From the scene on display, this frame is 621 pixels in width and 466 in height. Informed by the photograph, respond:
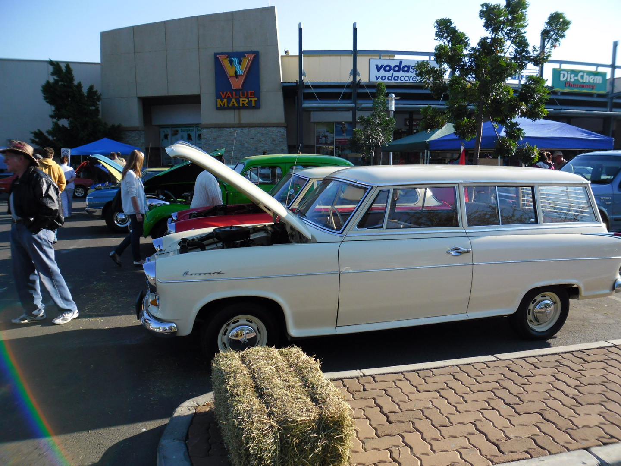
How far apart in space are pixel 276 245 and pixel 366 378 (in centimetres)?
132

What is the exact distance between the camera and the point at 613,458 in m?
2.60

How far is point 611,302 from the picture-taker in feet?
20.0

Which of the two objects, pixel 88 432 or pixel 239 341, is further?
pixel 239 341

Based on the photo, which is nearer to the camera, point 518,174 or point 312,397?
point 312,397

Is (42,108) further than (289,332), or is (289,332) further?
(42,108)

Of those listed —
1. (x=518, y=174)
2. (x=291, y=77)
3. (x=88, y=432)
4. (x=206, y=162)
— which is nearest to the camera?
(x=88, y=432)

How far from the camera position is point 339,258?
3768 mm

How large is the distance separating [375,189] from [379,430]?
2029 millimetres

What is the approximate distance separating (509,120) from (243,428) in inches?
380

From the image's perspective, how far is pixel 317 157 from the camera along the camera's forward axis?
8523mm

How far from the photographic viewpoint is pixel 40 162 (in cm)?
770

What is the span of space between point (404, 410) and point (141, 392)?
81.9 inches

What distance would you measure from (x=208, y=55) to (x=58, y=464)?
81.2 ft

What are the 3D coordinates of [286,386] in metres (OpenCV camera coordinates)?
(-0.14, 0.91, 2.63)

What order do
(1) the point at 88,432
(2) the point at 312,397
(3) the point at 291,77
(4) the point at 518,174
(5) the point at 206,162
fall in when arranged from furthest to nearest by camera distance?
(3) the point at 291,77 > (4) the point at 518,174 > (5) the point at 206,162 > (1) the point at 88,432 > (2) the point at 312,397

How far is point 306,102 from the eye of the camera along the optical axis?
925 inches

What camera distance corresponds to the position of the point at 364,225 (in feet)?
13.0

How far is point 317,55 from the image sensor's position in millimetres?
24625

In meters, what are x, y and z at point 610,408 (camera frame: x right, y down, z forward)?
(2.09, 1.23, 3.11)

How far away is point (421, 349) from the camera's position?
14.5 ft

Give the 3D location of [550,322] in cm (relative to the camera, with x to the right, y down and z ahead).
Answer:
(246, 92, 458)

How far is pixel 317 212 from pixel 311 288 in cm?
95
